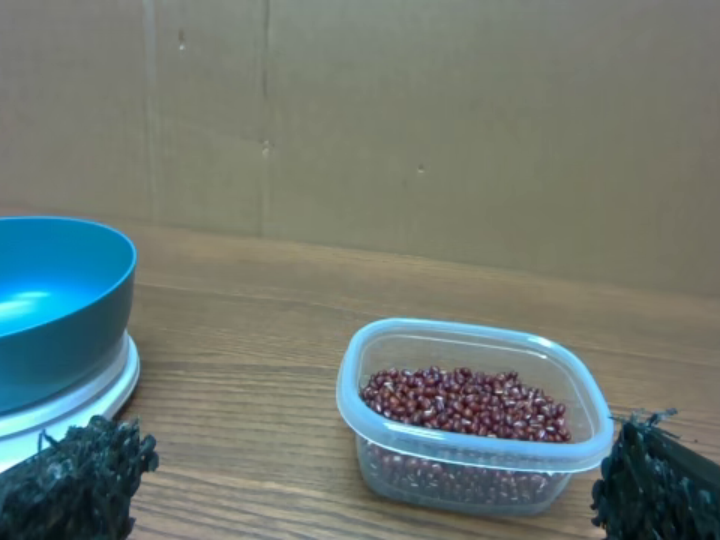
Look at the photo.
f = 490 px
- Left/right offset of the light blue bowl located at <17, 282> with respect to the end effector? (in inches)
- left 10.7 inches
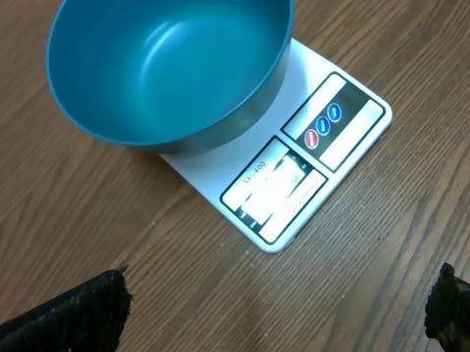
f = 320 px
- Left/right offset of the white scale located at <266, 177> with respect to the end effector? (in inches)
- left 0.5 inches
